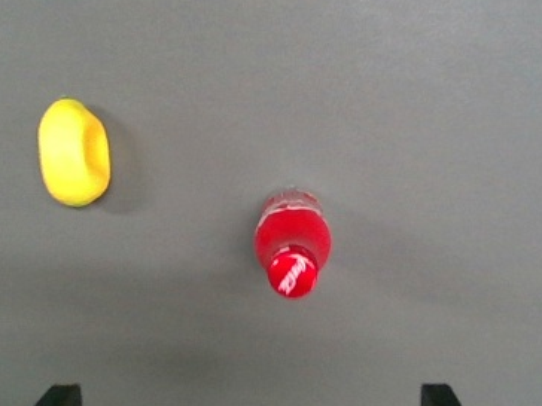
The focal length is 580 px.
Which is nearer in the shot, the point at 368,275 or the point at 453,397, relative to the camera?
the point at 453,397

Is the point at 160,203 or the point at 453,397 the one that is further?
the point at 160,203

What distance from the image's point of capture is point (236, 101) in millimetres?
478

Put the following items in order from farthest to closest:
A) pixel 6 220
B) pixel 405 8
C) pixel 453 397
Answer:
pixel 6 220 → pixel 405 8 → pixel 453 397

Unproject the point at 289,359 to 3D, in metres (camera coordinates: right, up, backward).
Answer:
(0.017, -0.139, -0.511)

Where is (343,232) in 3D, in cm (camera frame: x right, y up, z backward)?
(6.2, -2.5, -49.3)

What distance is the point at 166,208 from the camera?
493 millimetres

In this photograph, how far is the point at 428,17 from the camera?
1.526 feet

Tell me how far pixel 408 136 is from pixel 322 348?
0.201 meters

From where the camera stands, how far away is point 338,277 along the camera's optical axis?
49.9cm

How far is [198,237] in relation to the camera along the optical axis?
49.6 cm

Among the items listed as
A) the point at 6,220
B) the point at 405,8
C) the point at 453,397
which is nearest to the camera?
the point at 453,397

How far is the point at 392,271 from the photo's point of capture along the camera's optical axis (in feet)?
1.631

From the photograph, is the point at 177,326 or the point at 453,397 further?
the point at 177,326

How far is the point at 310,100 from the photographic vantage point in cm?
47.7

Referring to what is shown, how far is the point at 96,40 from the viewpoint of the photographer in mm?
473

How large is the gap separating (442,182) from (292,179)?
0.128 metres

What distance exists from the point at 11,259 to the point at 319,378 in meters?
0.291

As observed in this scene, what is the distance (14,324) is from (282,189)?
267mm

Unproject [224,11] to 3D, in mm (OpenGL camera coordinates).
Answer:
(-38, 157, -468)

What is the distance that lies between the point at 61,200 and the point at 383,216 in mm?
263

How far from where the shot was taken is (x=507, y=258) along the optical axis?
1.619ft

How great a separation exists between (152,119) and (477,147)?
0.898 feet
